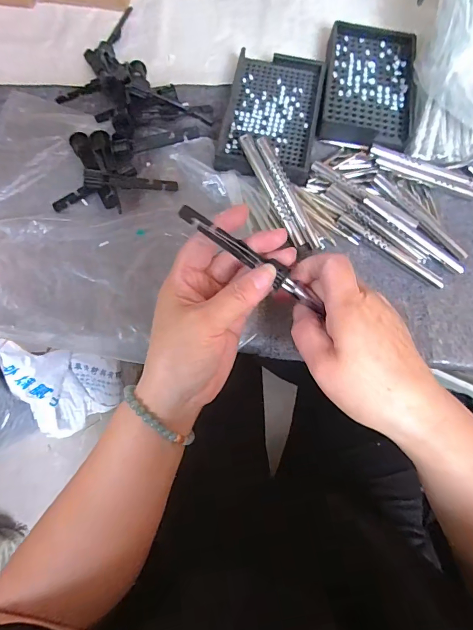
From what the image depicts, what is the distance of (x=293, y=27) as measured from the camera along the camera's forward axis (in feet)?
1.376

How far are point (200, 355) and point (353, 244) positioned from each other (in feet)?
0.656

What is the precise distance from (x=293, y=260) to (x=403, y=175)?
186 millimetres

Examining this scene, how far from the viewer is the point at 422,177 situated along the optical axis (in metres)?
0.353

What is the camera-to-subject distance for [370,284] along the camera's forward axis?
336 millimetres

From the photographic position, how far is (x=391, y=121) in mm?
370

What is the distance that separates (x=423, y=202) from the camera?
0.360 meters

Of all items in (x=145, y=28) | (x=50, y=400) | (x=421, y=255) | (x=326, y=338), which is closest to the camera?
(x=326, y=338)

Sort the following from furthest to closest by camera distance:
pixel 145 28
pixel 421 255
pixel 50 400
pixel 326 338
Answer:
pixel 50 400
pixel 145 28
pixel 421 255
pixel 326 338

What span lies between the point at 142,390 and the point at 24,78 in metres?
0.367

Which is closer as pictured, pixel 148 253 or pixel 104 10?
pixel 148 253

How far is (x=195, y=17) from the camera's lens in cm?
42.6

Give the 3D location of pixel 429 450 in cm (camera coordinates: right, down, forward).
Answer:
(11.1, 7.8, 21.4)

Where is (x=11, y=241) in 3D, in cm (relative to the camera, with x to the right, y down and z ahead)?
(-20.0, -6.5, 32.9)

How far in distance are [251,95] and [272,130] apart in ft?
0.157

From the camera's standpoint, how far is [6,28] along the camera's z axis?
0.409 meters

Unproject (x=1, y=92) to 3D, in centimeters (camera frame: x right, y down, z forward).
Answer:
(-24.2, -23.0, 38.3)

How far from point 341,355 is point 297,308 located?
0.195 ft

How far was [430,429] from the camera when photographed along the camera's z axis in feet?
0.688

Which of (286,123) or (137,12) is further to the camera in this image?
(137,12)

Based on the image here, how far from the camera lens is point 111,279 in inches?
12.84

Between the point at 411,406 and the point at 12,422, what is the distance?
820 millimetres
